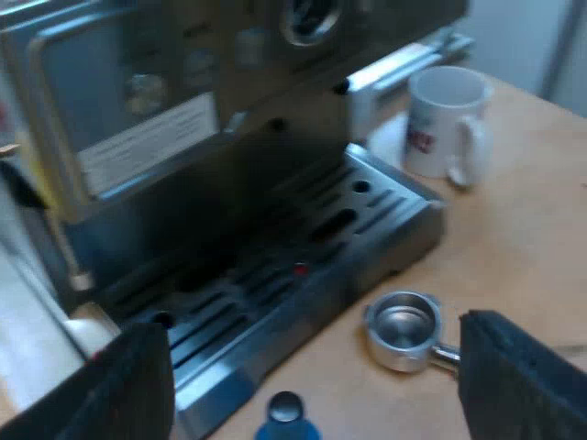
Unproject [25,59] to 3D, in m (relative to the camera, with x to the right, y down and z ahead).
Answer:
(-0.102, -0.065, 0.208)

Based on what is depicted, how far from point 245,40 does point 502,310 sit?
0.34m

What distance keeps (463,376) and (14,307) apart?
1.371 feet

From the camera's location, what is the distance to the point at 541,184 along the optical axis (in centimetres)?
61.1

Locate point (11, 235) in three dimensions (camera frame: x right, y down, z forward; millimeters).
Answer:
(-233, 1, 452)

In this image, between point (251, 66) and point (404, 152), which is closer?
point (251, 66)

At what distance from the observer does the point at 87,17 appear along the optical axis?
0.710 ft

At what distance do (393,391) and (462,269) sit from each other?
0.15 metres

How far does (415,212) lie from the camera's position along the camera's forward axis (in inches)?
19.80

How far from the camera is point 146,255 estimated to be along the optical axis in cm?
45.9

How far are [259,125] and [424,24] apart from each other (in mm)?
142

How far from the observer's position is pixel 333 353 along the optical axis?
0.47 metres

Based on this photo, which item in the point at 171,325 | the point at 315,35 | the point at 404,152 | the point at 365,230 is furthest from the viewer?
the point at 404,152

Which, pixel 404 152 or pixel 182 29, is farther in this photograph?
pixel 404 152

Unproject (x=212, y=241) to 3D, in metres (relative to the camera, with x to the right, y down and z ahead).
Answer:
(-0.077, 0.006, 0.481)

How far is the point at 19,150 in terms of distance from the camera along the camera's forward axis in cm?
26.3

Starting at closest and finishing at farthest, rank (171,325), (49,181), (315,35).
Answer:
(49,181) < (315,35) < (171,325)

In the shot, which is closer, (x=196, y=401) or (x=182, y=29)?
(x=182, y=29)

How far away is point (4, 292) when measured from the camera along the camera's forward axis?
0.45 meters

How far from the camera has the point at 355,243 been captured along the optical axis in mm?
477

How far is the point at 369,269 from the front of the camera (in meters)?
0.47

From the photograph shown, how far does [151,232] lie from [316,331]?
0.521 ft

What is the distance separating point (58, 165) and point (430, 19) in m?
0.26
